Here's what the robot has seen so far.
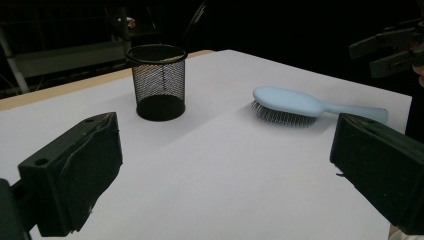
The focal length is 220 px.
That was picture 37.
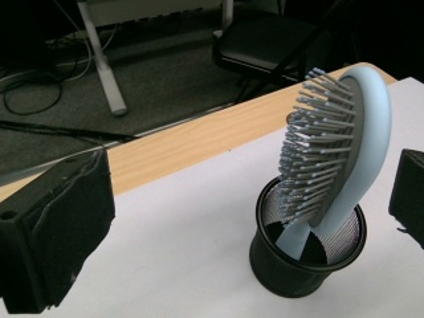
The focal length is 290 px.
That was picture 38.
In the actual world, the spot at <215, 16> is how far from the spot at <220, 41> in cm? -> Roughly 121.9 centimetres.
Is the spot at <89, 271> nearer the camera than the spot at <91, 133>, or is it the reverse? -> The spot at <89, 271> is nearer the lens.
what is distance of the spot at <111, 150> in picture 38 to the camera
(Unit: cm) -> It's 43.7 centimetres away.
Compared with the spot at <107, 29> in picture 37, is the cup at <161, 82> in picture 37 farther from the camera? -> No.
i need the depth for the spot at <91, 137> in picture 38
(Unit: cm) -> Estimated at 133.3 centimetres.
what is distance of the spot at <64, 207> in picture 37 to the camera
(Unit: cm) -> Depth: 6.2 centimetres.
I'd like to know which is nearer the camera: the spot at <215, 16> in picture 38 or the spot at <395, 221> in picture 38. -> The nearer one is the spot at <395, 221> in picture 38.
